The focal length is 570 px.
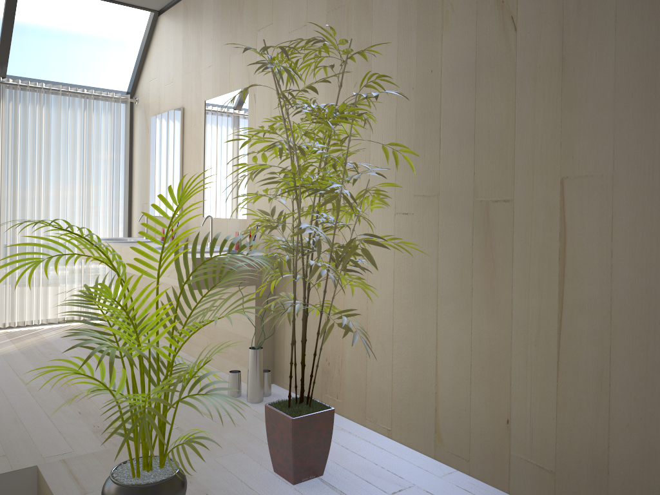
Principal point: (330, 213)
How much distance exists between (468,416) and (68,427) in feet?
6.05

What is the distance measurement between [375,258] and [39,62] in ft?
45.9

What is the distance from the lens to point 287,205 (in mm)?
3328

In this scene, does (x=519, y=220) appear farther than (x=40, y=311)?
No

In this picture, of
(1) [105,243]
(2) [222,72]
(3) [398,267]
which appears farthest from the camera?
(1) [105,243]

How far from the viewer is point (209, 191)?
13.6 feet

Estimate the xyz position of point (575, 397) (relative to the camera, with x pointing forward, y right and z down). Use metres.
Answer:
(1.92, 0.83, 0.62)

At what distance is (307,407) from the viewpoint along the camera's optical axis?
87.5 inches

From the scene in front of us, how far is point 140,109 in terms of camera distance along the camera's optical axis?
5.32m

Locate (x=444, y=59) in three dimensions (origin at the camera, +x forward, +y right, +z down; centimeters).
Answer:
(239, 48, -64)

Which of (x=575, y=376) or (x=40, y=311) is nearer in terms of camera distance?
(x=575, y=376)

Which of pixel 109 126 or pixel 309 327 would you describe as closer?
pixel 309 327

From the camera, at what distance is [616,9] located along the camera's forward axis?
1.83m

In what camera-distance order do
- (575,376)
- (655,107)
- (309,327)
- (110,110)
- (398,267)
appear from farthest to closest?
(110,110), (309,327), (398,267), (575,376), (655,107)

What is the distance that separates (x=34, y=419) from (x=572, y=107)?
9.12ft

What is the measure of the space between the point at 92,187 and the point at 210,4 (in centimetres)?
209

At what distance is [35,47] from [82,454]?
552 inches

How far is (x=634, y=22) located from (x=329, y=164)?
3.66 feet

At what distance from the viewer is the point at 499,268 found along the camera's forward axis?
7.10 feet

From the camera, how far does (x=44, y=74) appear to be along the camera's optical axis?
1403cm

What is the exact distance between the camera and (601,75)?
186cm

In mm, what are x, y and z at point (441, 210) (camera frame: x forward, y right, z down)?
(2398, 467, -12)

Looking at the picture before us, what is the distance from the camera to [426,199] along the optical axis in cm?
246
